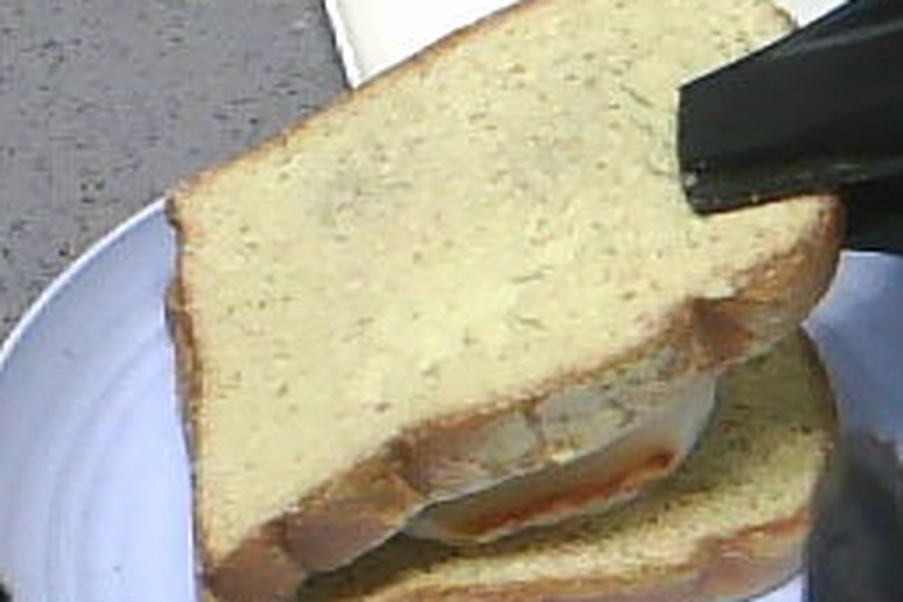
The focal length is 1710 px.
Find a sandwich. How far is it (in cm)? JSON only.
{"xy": [505, 397], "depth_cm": 31.6}
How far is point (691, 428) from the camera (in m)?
0.357
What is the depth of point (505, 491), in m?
0.344
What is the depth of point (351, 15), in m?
0.540
